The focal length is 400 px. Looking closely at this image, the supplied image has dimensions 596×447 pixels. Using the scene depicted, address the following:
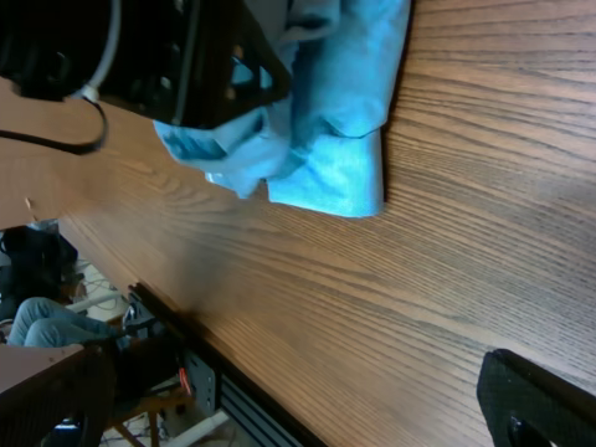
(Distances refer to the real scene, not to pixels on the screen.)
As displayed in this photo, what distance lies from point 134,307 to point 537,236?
0.569 metres

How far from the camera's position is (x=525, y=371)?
7.8cm

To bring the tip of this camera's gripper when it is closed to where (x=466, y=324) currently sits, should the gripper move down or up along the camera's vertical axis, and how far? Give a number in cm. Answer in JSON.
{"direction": "down", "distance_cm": 3.6}

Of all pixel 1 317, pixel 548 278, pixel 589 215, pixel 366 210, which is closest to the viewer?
pixel 589 215

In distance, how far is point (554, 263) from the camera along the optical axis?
23.6 cm

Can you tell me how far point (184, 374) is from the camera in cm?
54.9

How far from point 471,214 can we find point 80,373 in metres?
0.245

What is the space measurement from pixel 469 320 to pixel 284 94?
0.197 metres

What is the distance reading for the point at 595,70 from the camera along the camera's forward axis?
8.11 inches

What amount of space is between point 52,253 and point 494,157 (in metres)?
3.504

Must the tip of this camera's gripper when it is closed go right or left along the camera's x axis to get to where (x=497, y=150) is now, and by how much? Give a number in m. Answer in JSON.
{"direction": "right", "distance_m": 0.123}

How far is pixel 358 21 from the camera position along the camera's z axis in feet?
0.849

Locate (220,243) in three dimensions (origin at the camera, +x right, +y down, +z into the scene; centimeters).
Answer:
(-9.1, 2.4, 47.3)

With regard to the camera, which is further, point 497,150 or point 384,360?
point 384,360

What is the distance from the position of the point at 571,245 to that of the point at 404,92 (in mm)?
142

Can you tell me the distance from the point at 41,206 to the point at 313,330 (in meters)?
0.781

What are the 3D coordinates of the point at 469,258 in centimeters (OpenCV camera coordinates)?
(11.6, 2.4, 27.1)

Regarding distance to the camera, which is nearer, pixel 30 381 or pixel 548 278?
pixel 30 381

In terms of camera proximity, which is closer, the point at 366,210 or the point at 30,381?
the point at 30,381

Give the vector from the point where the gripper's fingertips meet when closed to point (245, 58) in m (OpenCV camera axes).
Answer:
(-0.029, -0.129, 0.136)

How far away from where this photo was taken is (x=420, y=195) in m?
0.287

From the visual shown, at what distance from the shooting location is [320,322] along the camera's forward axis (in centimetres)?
38.2

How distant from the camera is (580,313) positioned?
0.761 ft

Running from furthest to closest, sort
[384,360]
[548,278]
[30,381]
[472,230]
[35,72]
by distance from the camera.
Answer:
[384,360]
[472,230]
[548,278]
[35,72]
[30,381]

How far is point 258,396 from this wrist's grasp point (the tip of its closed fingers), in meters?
0.407

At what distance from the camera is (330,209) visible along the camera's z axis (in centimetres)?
30.6

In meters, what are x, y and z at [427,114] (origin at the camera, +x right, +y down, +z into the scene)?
(0.088, -0.073, 0.271)
